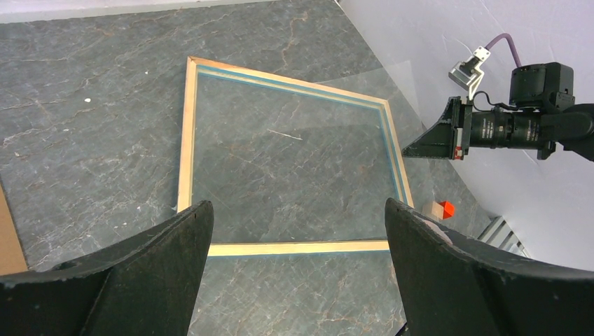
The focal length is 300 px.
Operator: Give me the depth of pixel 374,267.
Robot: approx. 52.9 cm
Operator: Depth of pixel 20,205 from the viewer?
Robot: approx. 35.6 cm
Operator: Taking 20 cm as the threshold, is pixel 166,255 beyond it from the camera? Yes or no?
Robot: no
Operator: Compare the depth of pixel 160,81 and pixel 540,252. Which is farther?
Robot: pixel 540,252
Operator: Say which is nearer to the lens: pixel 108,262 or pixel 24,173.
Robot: pixel 108,262
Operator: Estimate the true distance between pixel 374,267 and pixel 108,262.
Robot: approx. 50.8 cm
